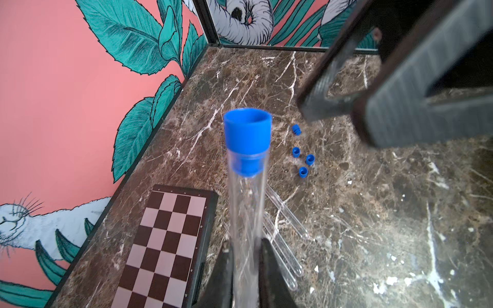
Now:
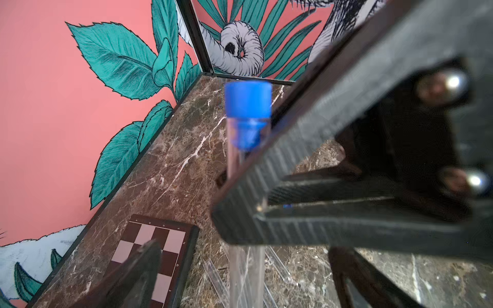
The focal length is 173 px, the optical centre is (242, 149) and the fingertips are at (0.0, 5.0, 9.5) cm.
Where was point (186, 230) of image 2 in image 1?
[207, 196]
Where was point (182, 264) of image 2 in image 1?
[205, 226]
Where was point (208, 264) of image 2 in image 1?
[229, 226]
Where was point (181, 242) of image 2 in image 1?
[202, 206]
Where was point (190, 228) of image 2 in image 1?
[210, 194]
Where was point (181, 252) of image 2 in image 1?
[203, 215]
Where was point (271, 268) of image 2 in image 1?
[289, 226]
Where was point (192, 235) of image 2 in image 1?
[212, 200]
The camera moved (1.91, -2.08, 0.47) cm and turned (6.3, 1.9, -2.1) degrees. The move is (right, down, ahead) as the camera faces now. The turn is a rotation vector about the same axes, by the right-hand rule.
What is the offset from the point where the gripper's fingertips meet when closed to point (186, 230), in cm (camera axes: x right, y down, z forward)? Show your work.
In image 1: (207, 196)
Lens distortion: small, but non-square pixels can throw off triangulation
Estimated depth ≈ 31.8 cm
Right of the camera ≈ -10.2 cm
Down from the camera ≈ 14.0 cm
Offset = (right, down, depth) - fingertips = (-10.2, 14.0, 31.8) - (0.0, 5.0, 9.5) = (-10.2, 9.0, 22.3) cm
Is that point where the fingertips would close? no
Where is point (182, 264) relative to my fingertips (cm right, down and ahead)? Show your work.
In image 1: (205, 226)
Lens distortion: small, but non-square pixels can throw off triangulation
Estimated depth ≈ 29.3 cm
Right of the camera ≈ -10.1 cm
Down from the camera ≈ 18.3 cm
Offset = (right, down, depth) - fingertips = (-10.1, 18.3, 29.3) - (0.0, 5.0, 9.5) = (-10.1, 13.3, 19.8) cm
Is that point where the fingertips would close? no
